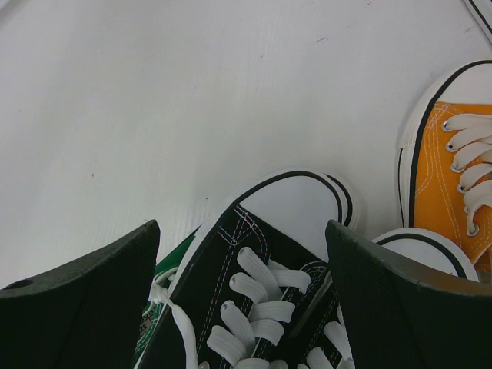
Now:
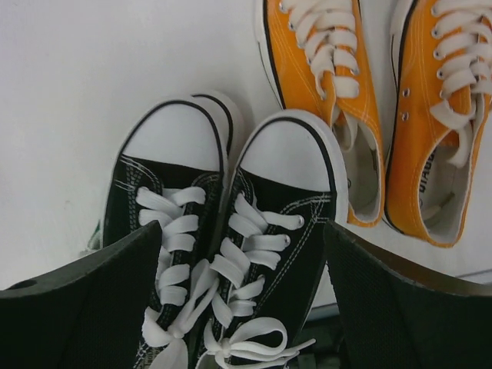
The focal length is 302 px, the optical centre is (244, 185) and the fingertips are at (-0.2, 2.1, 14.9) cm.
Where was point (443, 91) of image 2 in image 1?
out of view
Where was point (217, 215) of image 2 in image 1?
[305, 311]
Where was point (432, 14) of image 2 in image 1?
out of view
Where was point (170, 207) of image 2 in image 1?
[271, 283]
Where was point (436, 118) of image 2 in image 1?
out of view
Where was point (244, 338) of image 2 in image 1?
out of view
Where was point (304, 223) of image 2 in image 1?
out of view
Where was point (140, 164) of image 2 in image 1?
[254, 222]
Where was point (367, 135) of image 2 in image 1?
out of view
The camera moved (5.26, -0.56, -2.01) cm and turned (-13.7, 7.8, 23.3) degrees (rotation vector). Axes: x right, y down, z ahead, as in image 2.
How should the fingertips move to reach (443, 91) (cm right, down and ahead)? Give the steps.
Same point in image 1: out of view, so can't triangulate
Depth ~ 21.7 cm
Right of the camera ~ 14.5 cm
Down from the camera ~ -6.8 cm
Offset = (right, down, depth) - fingertips = (14.5, -6.8, 21.7) - (-0.2, 2.1, 14.9) = (14.7, -8.9, 6.8) cm
Would closing now pinch that exact spot? no
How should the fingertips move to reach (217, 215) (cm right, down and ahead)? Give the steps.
Same point in image 1: (305, 311)
Lens distortion: small
With the camera's turn undone = (305, 311) rotated by (13.7, -7.8, -23.3) degrees = (289, 209)
Shift in x = 289 - 217 = 72 px
Pixels from centre = 289 - 244 = 45 px
Depth = (focal length * move right - pixels from centre * move ahead) / shift = (302 * 5.26 - 45 * (-2.01)) / 72 = (1588.52 - (-90.45)) / 72 = 1678.97 / 72 = 23.3 cm
Right of the camera = (x - centre x) * depth / focal length = (217 - 244) * 23.3 / 302 = -2.1 cm
Down from the camera = (y - centre y) * depth / focal length = (215 - 185) * 23.3 / 302 = 2.3 cm
Offset = (right, down, depth) - fingertips = (-2.1, 2.3, 23.3) - (-0.2, 2.1, 14.9) = (-1.9, 0.2, 8.4) cm
Would closing now pinch that exact spot? no
